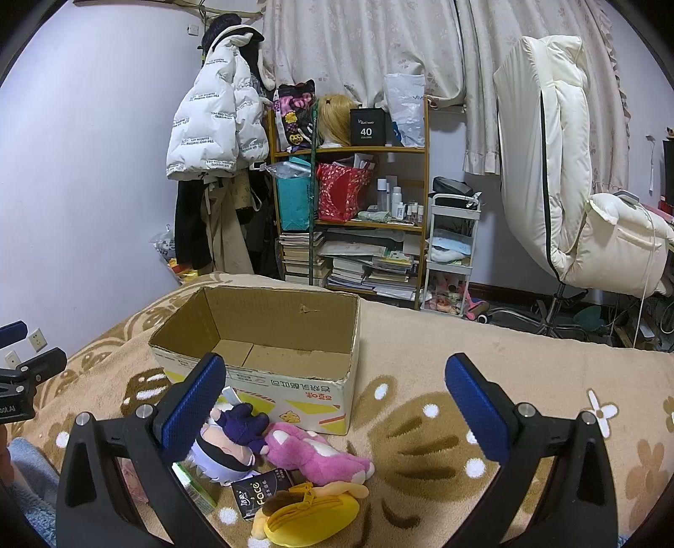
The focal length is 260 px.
40 cm — is the spot at column 461, row 486 closer than that to the camera? Format: JSON
=> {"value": true}
100 cm — is the spot at column 516, row 150 closer than that to the camera? Format: JSON
=> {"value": true}
10 cm — is the spot at column 436, row 403 closer than that to the camera? Format: JSON
=> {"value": false}
